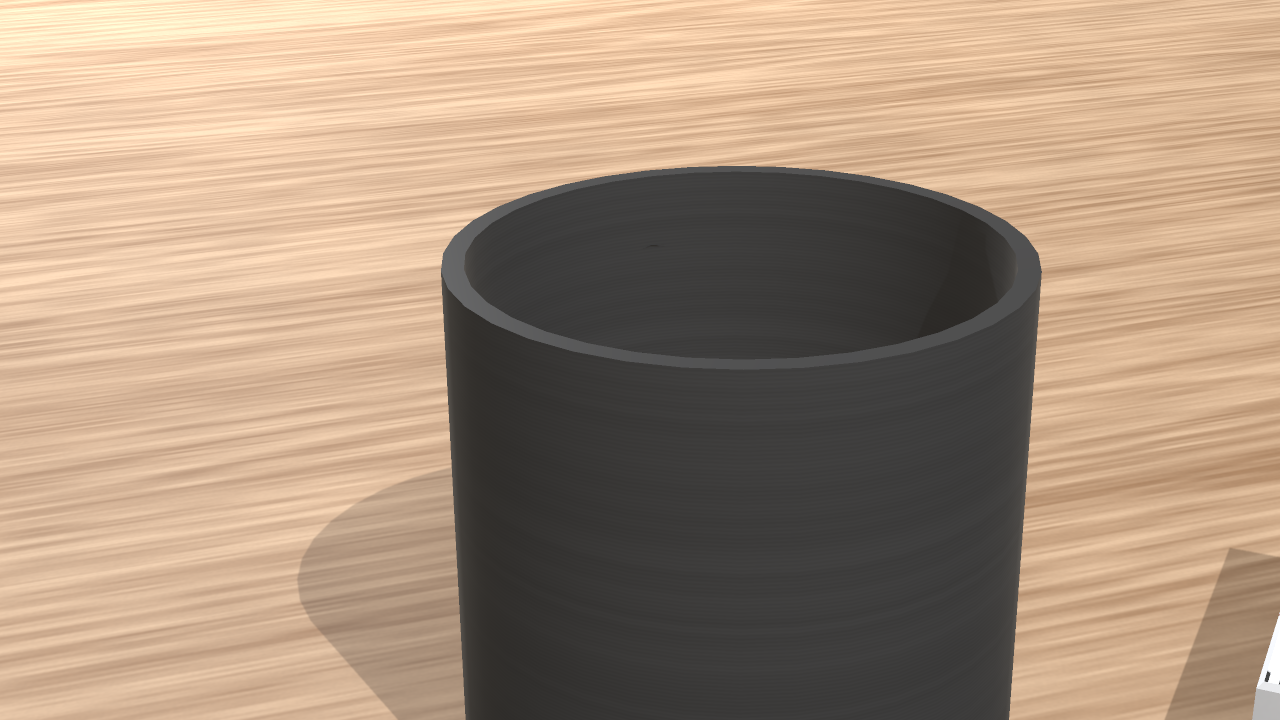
**Question:** Distance of the mug at pixel 737,469 relative to the point at 977,353, in millimetres?
**Answer:** 33 millimeters

**Question:** How much farther away does the point at 1008,49 sit than the point at 977,353, in millimetres?
**Answer:** 451 millimeters

**Question:** Work out how far the point at 1008,49 is from the point at 863,664. Use millimetres.
**Answer:** 479 millimeters

**Question:** From the viewpoint of this shot, is the mug at pixel 737,469 under 340 millimeters away? Write 1 for yes and 0 for no.
**Answer:** 1

**Question:** Depth reading at the point at 169,151, in millimetres?
**Answer:** 579 millimeters

**Question:** Is distance camera to the point at 698,230 smaller than 500 millimeters? Write 1 for yes and 0 for no.
**Answer:** 1

**Question:** What's the distance from my viewpoint to the point at 863,664, in millimetres?
**Answer:** 239 millimeters

